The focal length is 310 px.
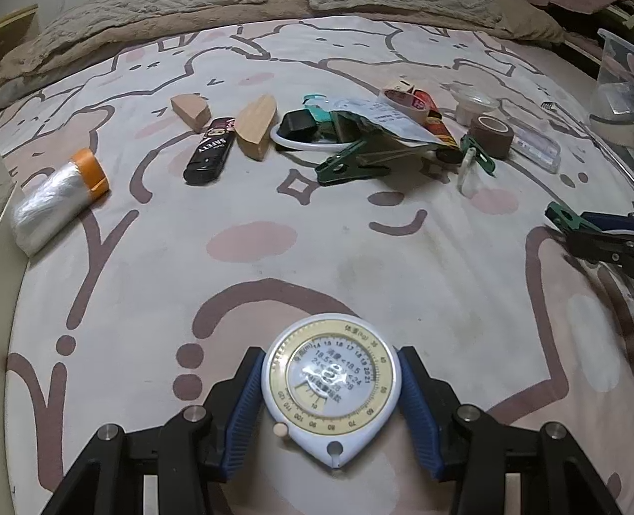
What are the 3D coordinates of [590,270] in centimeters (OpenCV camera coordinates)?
(19.1, 0.5, 15.1)

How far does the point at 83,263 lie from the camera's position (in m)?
0.155

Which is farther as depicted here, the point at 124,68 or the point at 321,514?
the point at 124,68

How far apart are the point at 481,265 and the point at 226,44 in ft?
1.740

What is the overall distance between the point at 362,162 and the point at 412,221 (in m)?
0.054

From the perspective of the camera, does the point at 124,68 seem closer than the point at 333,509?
No

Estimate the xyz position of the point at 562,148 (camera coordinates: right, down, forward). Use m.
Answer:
(0.292, -0.138, 0.264)

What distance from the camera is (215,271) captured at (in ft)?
0.498

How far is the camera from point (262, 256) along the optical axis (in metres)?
0.157

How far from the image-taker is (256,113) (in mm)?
230

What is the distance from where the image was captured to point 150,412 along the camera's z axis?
10.4cm

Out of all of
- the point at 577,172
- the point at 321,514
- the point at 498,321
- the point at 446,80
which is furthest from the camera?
the point at 446,80

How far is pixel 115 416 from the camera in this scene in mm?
101

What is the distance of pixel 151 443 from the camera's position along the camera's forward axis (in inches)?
2.58

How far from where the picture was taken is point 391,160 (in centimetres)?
21.2

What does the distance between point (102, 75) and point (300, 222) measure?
57.6 cm

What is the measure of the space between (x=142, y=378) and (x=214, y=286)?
0.190 ft

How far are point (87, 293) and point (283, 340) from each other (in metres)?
0.125

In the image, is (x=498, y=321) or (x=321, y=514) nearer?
(x=321, y=514)

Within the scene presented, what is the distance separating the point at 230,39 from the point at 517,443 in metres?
0.632

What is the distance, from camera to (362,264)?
154mm

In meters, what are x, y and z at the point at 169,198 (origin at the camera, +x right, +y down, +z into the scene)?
(-0.099, -0.041, 0.189)

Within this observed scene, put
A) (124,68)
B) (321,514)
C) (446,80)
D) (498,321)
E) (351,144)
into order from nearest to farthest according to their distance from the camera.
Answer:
(321,514)
(498,321)
(351,144)
(446,80)
(124,68)
